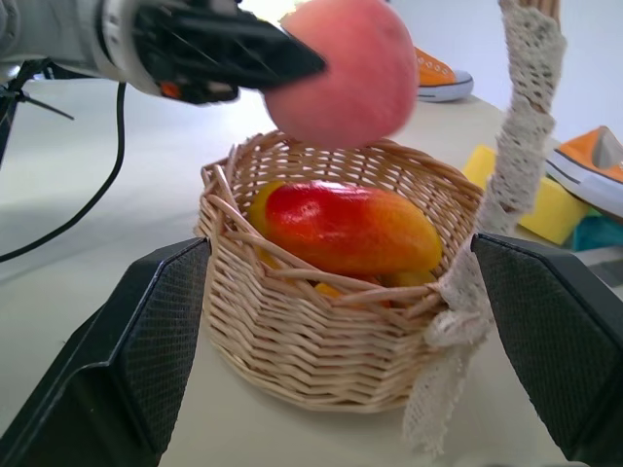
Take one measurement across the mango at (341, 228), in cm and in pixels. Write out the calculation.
True size ≈ 12.2 cm
Edge pixels: (266, 228), (434, 228)
Apparent size = 434 − 266 = 168 px
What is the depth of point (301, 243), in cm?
25.0
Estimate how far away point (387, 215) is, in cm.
26.1
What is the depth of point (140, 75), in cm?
20.8
